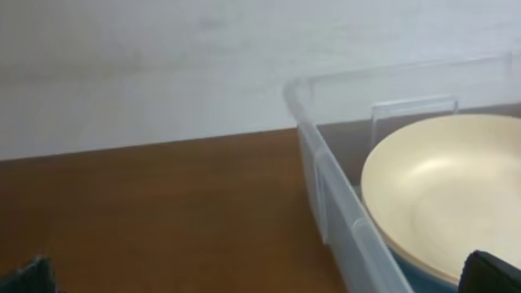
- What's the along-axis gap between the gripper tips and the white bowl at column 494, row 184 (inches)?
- About 10.0 inches.
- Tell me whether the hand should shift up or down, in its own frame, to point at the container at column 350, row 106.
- It's down.
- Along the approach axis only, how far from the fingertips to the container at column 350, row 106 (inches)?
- 13.1 inches ahead.
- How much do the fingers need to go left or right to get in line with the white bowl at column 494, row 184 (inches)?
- It comes to 8.4 inches right.
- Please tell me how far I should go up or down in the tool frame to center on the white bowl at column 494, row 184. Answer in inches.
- Move the gripper 5.7 inches down.
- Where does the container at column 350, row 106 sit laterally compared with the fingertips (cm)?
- Close to 9.0 centimetres right.
